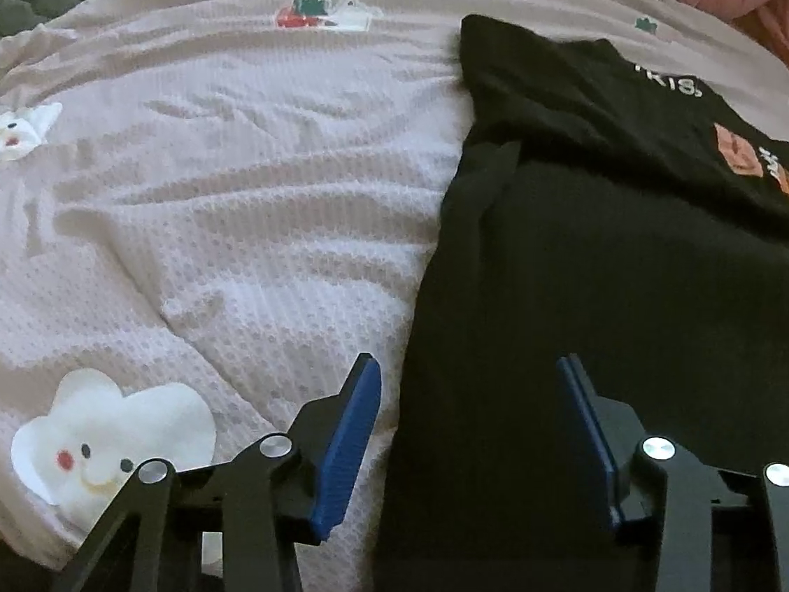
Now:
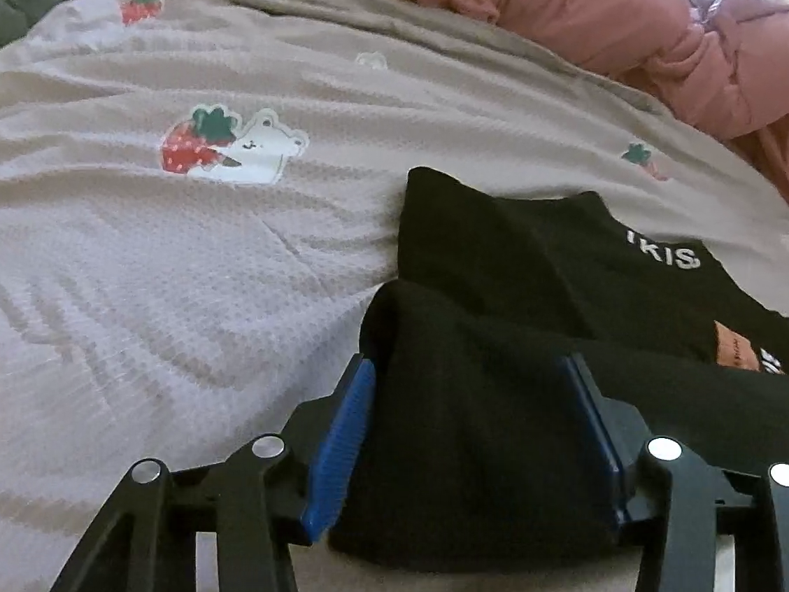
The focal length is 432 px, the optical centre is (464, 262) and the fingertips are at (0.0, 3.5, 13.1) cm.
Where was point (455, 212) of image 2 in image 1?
[498, 39]
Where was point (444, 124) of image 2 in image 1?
[485, 0]
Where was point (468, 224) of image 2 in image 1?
[508, 45]
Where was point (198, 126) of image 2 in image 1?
[299, 8]
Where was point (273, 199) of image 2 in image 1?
[369, 39]
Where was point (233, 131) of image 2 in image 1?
[326, 9]
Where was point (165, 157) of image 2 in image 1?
[279, 24]
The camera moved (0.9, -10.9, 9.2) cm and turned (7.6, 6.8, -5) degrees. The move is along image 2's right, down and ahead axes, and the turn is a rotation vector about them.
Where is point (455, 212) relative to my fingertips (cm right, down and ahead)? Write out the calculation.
Same point in image 1: (498, 39)
Lens distortion: too large to triangulate
Depth by eye ≈ 24.7 cm
Right of the camera = (x - centre x) * depth / focal length = (455 - 464) * 24.7 / 432 = -0.5 cm
Down from the camera = (y - centre y) * depth / focal length = (212 - 262) * 24.7 / 432 = -2.9 cm
Offset = (right, down, depth) - fingertips = (-0.5, -2.9, 24.7) - (0.0, 3.5, 13.1) = (-0.5, -6.4, 11.6) cm
Between the fingers? no
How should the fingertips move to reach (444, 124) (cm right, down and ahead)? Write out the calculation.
Same point in image 1: (485, 0)
Lens distortion: too large to triangulate
Depth by eye ≈ 33.4 cm
Right of the camera ≈ -1.6 cm
Down from the camera ≈ -11.1 cm
Offset = (right, down, depth) - fingertips = (-1.6, -11.1, 33.4) - (0.0, 3.5, 13.1) = (-1.6, -14.6, 20.3) cm
Between the fingers? no
